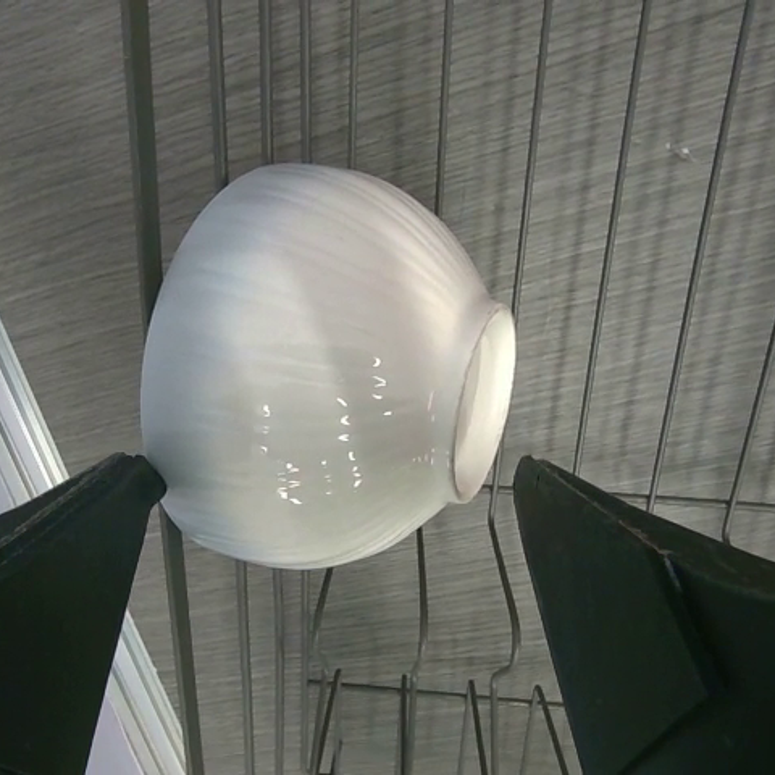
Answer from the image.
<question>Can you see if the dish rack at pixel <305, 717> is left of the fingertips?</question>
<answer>Yes.</answer>
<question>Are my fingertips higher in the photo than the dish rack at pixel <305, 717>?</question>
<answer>Yes.</answer>
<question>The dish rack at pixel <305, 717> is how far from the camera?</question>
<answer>13.0 inches.</answer>
